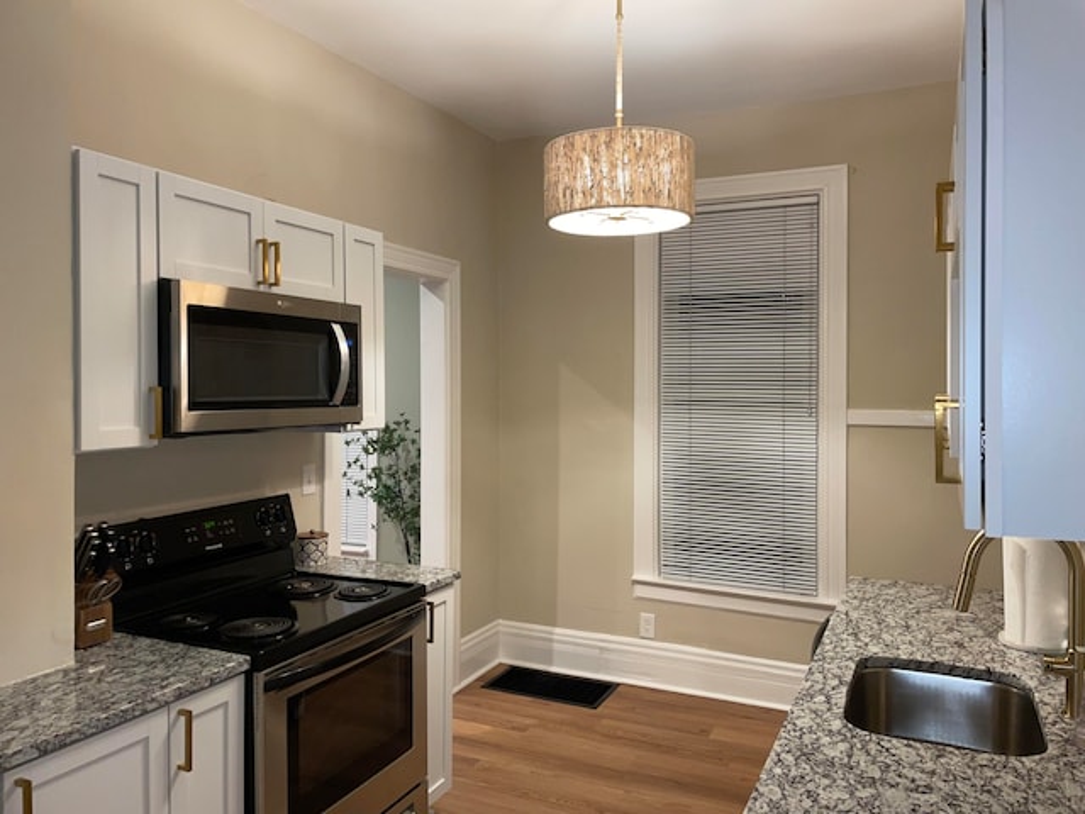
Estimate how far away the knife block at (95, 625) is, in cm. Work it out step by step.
Edges: (94, 603), (94, 647)
True size ~ 10.6 cm
Size in pixels = 647 - 603 = 44 px
Focal length ~ 840 px
Distance from the camera = focal length * true size / size in pixels = 840 * 10.6 / 44 = 202.4 cm
